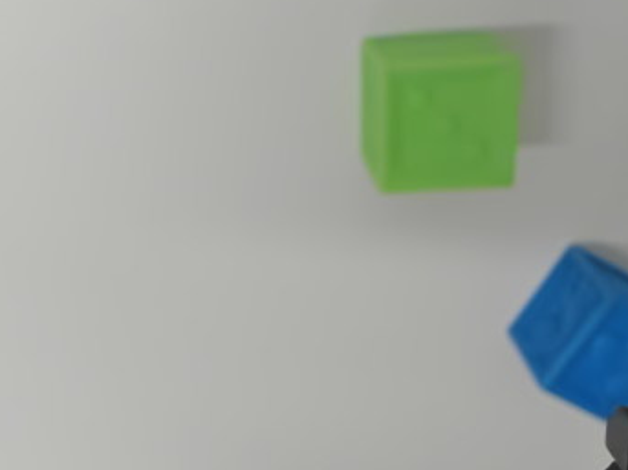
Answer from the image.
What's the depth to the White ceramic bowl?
I can't tell, because I don't see any White ceramic bowl.
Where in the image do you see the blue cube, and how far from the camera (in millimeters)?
column 608, row 333, 417 millimetres
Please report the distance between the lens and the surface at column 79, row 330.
451 millimetres
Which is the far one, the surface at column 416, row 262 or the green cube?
the surface at column 416, row 262
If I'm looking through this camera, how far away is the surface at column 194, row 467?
485 millimetres
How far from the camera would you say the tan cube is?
I can't tell, because I don't see any tan cube.
